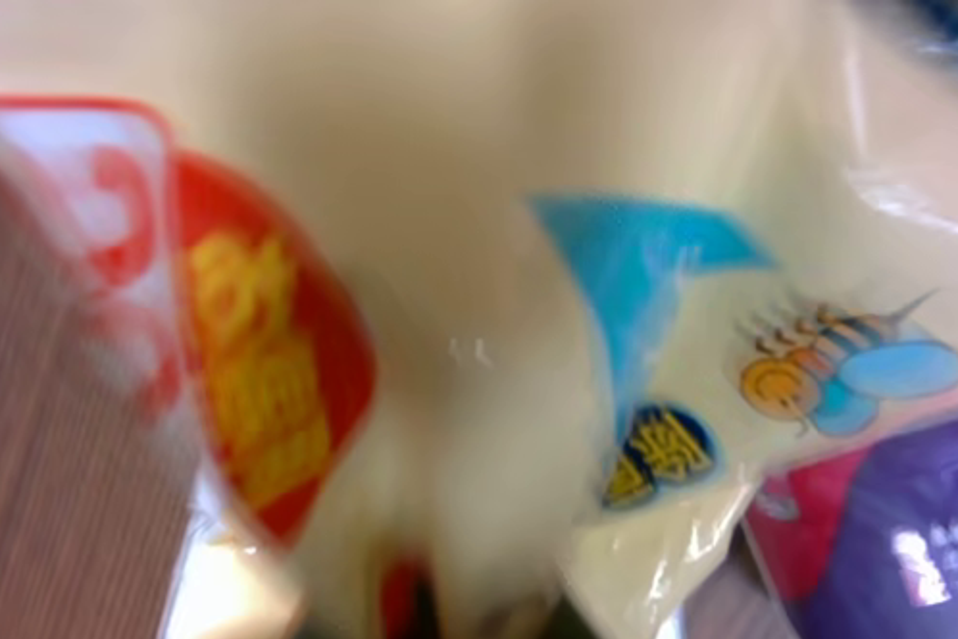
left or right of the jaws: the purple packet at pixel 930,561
Right, as far as I can tell.
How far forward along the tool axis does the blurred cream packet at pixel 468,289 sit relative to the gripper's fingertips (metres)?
0.119 metres or so.
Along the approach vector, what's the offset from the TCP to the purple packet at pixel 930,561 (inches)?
Estimated 1.1 inches.
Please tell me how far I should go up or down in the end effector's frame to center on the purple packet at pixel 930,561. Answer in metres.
Move 0.025 metres down.
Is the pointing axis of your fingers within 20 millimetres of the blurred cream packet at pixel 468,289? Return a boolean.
true
